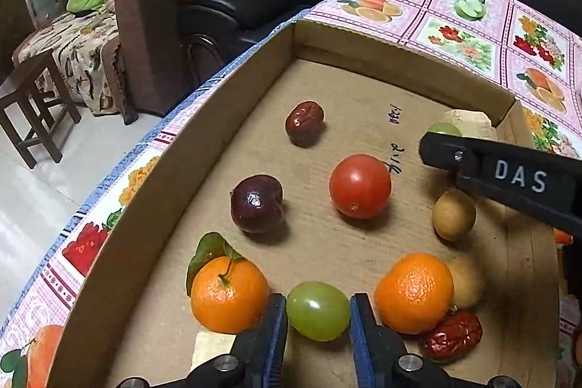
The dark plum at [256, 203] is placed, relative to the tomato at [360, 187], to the left in this shot.
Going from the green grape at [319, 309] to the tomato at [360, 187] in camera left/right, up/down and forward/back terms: 20mm to the right, 50mm up and 35mm forward.
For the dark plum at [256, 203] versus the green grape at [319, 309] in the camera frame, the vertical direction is up.
